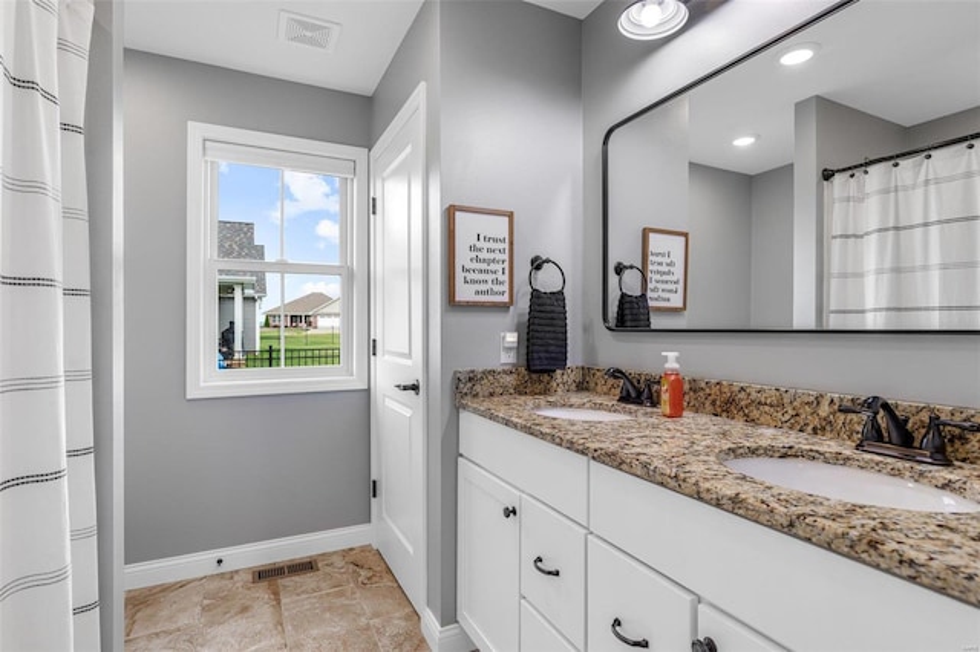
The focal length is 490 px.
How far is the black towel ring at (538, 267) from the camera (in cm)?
195.7
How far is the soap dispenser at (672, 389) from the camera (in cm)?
147.1
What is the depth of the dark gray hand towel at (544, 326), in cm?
187.8
